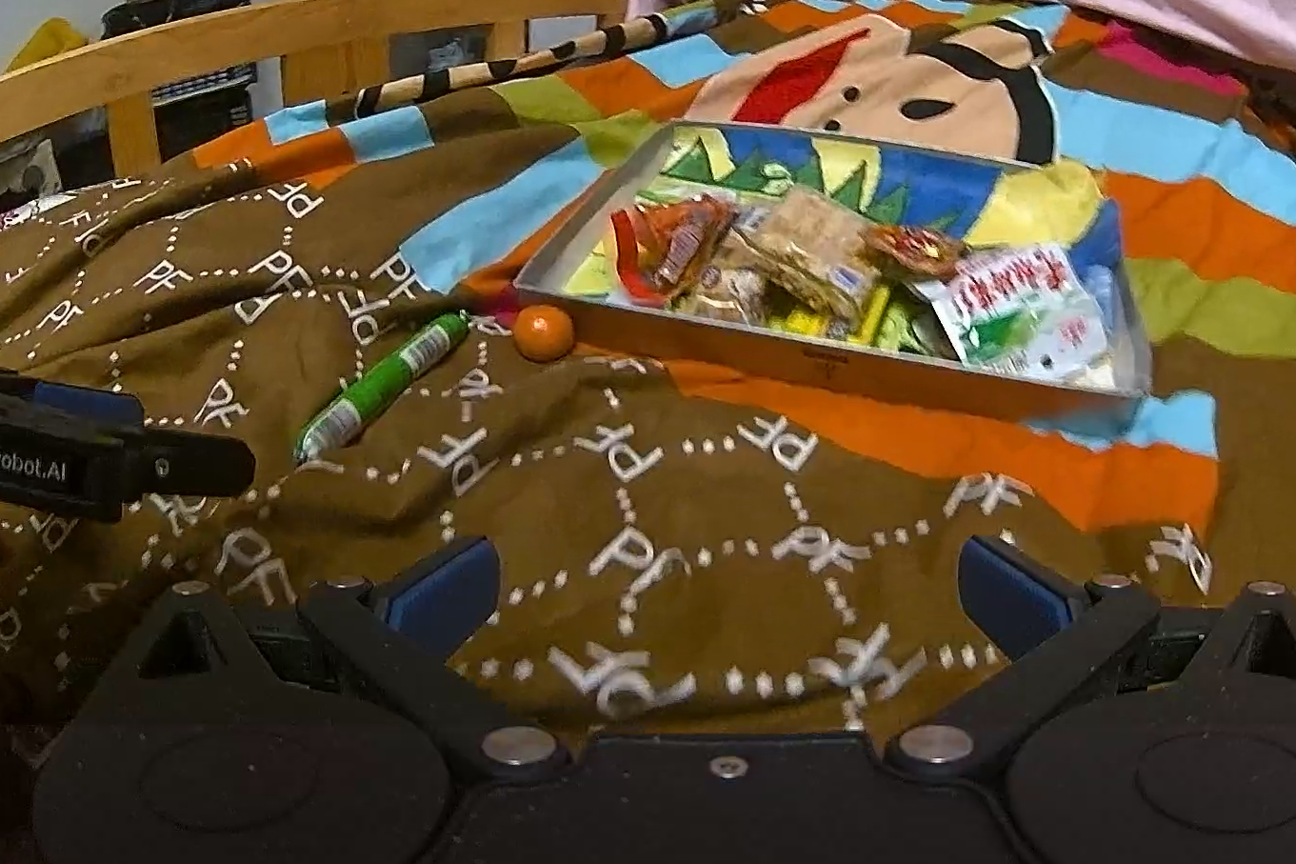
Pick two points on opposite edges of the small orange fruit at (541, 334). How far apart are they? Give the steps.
Actual size ≈ 3.4 cm
Edge pixels: (511, 334), (575, 334)
Size in pixels = 575 − 511 = 64 px
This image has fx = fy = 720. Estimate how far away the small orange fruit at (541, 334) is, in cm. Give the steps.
Depth = focal length × actual size / size in pixels = 720 × 3.4 / 64 = 38.2 cm
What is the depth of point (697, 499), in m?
0.28
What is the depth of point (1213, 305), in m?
0.39
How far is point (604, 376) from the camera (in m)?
0.33
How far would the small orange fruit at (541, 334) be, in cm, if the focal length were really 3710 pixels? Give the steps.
Depth = focal length × actual size / size in pixels = 3710 × 3.4 / 64 = 197.1 cm
